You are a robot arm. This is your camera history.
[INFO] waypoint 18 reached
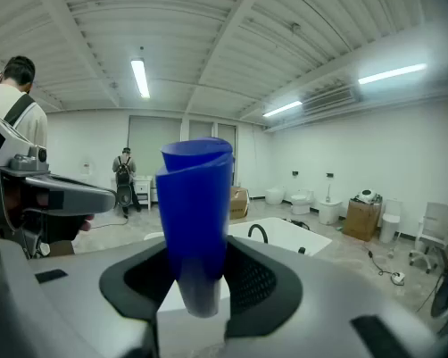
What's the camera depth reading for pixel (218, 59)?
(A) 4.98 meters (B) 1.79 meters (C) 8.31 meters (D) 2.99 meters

B

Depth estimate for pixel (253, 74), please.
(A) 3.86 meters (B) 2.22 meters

B

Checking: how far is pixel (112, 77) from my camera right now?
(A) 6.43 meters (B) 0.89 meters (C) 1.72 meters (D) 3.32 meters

C

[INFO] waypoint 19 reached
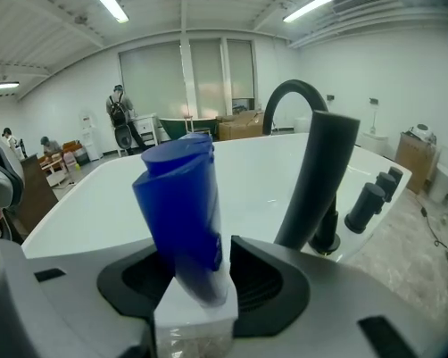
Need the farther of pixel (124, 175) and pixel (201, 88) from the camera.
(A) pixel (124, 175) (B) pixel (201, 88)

B

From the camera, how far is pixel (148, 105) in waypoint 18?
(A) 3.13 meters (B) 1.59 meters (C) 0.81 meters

A

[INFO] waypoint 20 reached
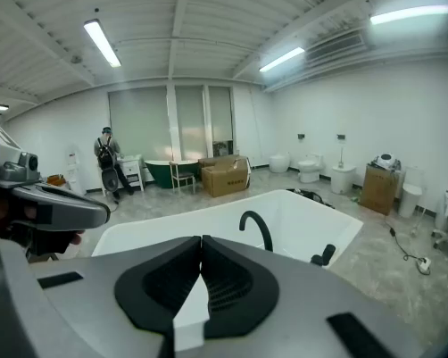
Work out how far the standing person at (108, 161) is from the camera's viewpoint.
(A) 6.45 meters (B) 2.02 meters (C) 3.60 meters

B

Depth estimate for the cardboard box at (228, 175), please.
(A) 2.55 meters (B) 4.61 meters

A

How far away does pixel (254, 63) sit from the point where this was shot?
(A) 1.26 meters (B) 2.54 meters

B

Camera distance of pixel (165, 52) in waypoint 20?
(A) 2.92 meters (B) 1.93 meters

B

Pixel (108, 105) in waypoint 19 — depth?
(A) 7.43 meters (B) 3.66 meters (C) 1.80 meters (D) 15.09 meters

C

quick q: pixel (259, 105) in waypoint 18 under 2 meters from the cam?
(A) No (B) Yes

A

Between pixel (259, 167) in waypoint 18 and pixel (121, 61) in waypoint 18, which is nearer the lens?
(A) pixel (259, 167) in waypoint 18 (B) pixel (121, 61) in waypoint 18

B

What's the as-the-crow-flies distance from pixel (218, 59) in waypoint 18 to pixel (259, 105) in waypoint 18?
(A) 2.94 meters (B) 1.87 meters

B

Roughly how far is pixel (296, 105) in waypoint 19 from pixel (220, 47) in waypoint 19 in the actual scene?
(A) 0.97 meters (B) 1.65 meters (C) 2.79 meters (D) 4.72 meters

C

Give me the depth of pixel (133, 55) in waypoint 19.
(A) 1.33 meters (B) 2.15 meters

B

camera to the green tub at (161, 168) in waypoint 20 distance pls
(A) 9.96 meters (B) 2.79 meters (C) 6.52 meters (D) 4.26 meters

B

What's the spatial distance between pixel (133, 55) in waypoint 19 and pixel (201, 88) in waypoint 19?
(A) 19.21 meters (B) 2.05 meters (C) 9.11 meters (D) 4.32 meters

B

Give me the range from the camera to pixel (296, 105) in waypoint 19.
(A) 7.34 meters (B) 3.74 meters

B

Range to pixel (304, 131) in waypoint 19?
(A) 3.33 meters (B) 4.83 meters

A

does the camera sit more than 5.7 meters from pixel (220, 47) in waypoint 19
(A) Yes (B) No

B

